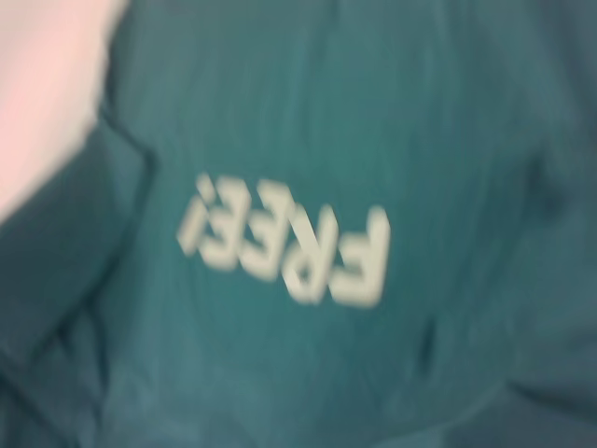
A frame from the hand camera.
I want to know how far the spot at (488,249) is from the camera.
about 27.6 centimetres
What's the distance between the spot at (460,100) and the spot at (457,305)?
about 11.0 centimetres
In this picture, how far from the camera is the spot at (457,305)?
about 27.8 centimetres
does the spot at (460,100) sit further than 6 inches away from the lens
yep
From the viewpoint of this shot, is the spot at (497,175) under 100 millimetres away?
nope
